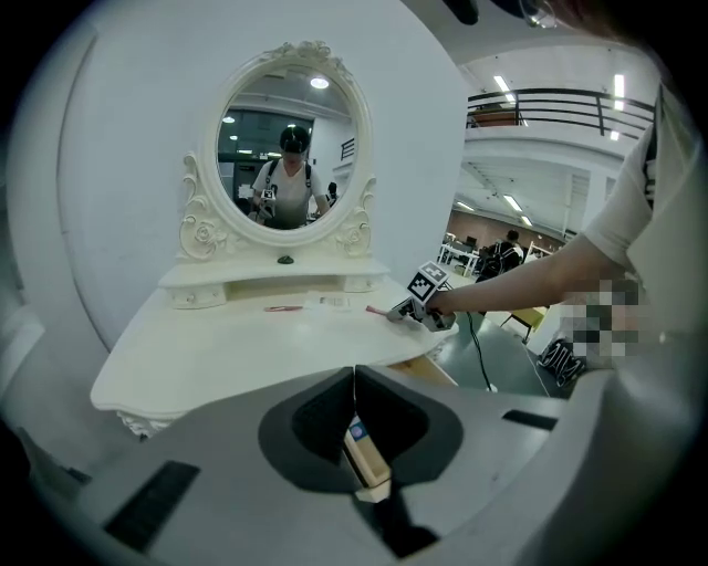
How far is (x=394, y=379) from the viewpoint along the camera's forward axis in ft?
0.273

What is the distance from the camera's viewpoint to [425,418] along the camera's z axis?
0.052 metres

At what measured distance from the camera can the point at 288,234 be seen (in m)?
0.519

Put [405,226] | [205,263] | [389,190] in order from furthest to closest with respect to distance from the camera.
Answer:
[405,226]
[389,190]
[205,263]

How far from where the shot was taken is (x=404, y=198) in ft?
2.235

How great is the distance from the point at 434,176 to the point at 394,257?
1.539 ft

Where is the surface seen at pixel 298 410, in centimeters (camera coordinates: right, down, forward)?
(-2.2, 5.2, 5.8)

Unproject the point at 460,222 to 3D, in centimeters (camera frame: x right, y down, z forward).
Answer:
(359.0, -203.4, 475.9)

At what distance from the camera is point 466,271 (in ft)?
15.282

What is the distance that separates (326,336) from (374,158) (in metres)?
0.633

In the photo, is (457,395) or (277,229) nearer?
(457,395)

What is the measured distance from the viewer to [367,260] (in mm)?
694

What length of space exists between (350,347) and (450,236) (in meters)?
5.822

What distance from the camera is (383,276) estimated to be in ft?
2.120

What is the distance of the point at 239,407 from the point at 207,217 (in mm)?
552

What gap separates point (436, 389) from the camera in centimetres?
6.9

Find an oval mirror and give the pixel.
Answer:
[285, 156]

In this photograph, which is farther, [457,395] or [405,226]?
[405,226]
